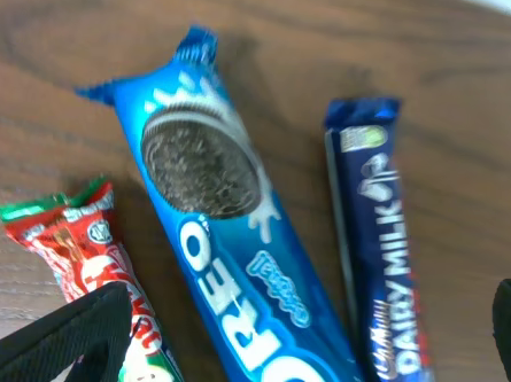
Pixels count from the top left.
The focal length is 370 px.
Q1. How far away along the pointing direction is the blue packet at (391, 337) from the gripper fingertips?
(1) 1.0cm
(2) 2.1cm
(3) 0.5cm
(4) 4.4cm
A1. 4

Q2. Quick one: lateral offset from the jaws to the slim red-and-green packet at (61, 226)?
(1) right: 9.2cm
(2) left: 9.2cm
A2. 2

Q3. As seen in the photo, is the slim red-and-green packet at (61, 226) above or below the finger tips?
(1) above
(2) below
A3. 1

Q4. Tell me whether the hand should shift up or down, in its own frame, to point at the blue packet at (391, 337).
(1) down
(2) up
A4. 1

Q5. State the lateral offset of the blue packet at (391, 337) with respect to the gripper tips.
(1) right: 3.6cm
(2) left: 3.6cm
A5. 1

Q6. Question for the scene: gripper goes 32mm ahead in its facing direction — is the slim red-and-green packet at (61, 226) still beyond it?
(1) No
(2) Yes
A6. 2

